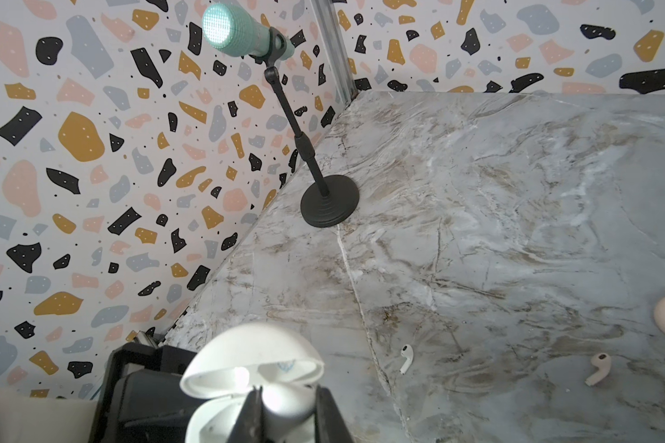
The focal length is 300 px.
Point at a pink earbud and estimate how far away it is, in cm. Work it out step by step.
Position in the image: (602, 368)
Opposite edges: (595, 384), (603, 352)
Size in the image = sqrt((603 - 595)**2 + (384 - 352)**2) = 33 px
Real size ~ 3.0 cm
Distance = focal length * real size / size in the image = 300 * 3.0 / 33 = 27.3 cm
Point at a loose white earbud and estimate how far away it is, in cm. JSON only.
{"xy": [409, 356], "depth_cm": 36.7}
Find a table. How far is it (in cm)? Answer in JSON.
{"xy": [518, 201], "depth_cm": 42.7}
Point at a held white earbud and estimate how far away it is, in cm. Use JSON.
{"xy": [287, 402], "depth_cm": 9.0}
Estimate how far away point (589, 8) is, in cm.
43.3
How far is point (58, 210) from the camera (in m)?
0.47
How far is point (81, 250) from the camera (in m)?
0.50
